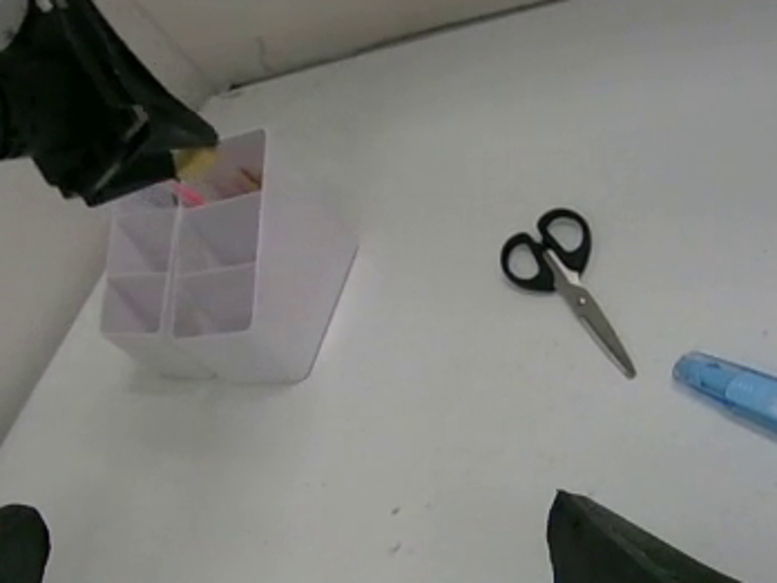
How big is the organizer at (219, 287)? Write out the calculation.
True size ≈ 18.8 cm
Edge pixels: (221, 375), (241, 137)
Size in pixels = √((241 - 221)² + (375 - 137)²) = 239 px
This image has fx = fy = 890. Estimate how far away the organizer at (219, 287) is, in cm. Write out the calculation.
Distance = focal length · true size / size in pixels = 890 · 18.8 / 239 = 70.0 cm
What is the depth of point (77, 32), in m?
0.484
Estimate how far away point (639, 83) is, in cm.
65.2
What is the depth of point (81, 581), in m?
0.724
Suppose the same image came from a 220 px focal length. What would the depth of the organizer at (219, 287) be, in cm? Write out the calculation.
Distance = focal length · true size / size in pixels = 220 · 18.8 / 239 = 17.3 cm
